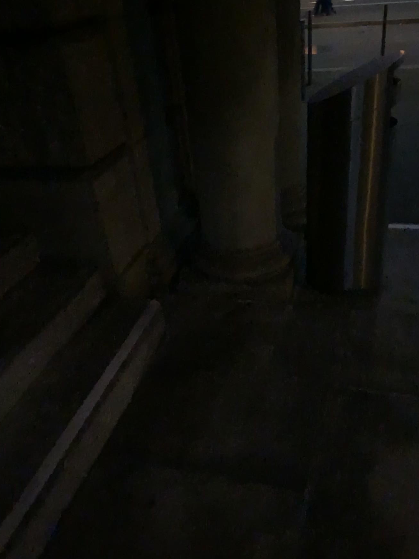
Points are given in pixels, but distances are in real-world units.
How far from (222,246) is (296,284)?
425 millimetres

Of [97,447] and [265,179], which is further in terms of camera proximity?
[265,179]

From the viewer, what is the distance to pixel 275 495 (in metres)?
1.59

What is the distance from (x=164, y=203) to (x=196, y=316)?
64 cm

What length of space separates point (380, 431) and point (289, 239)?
1.40 metres

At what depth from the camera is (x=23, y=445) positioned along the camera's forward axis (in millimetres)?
1672

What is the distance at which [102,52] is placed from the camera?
209cm

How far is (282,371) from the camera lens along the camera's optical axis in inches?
81.1

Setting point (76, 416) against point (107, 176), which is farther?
point (107, 176)

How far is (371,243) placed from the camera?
2.32m

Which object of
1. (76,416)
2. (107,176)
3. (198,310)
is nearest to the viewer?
(76,416)

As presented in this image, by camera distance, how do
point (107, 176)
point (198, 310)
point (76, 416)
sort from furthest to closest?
1. point (198, 310)
2. point (107, 176)
3. point (76, 416)

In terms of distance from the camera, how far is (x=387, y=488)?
1.57 m

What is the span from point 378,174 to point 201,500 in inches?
57.1

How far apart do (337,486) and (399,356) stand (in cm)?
68

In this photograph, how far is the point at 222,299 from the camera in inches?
100

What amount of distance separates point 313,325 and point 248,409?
57 cm

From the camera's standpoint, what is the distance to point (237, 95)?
2099mm

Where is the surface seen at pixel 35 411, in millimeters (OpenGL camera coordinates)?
(-611, -465, -1792)

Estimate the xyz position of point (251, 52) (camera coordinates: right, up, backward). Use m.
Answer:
(0.17, 0.91, -2.03)

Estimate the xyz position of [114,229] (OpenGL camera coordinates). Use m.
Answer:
(-0.43, 0.23, -2.29)

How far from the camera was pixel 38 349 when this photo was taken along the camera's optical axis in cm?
192
